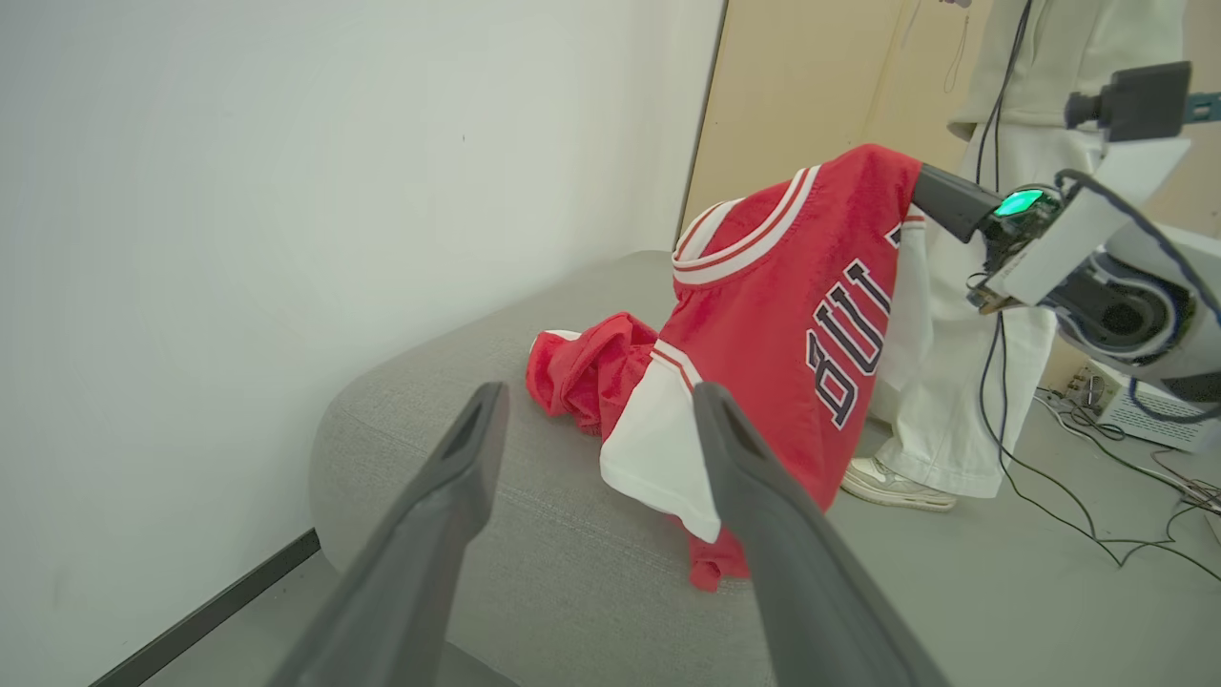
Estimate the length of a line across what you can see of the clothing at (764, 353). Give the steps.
Real span ≈ 26.6 cm
Opposite edges: (608, 484), (923, 221)
Span in pixels = √((923 - 608)² + (484 - 221)²) = 410 px
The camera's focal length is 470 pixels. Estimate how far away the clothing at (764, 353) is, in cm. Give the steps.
Depth = focal length × real span / span in pixels = 470 × 26.6 / 410 = 30.5 cm
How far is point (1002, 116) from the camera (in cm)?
74.6
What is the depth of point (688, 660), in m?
0.375
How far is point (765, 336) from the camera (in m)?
0.288
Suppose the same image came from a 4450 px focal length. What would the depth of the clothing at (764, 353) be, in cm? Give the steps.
Depth = focal length × real span / span in pixels = 4450 × 26.6 / 410 = 288.7 cm
